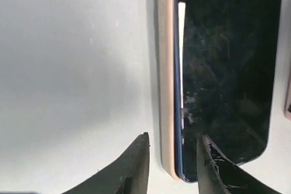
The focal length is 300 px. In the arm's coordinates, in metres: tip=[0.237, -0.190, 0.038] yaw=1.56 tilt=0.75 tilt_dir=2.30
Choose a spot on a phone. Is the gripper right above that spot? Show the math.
Phone: at (227, 33)
Going straight down, the gripper lands at: (140, 118)
Offset right in the image ≈ 0.052 m
Offset up in the image ≈ 0.045 m
Image right, in the arm's axes = (cos(yaw), sin(yaw)) = (cos(1.56), sin(1.56)) = (0.011, 1.000)
Image up, in the arm's axes = (-sin(yaw), cos(yaw)) = (-1.000, 0.011)
Move = offset right · image right + offset up · image up = 0.052 · (0.011, 1.000) + 0.045 · (-1.000, 0.011) = (-0.044, 0.052) m
Goal = tip + move = (0.237, -0.190) + (-0.044, 0.052) = (0.193, -0.138) m
Length of the move = √((-0.044)² + 0.052²) = 0.068 m
Lined up (within 0.02 m)? 0.068 ≥ 0.02, so no
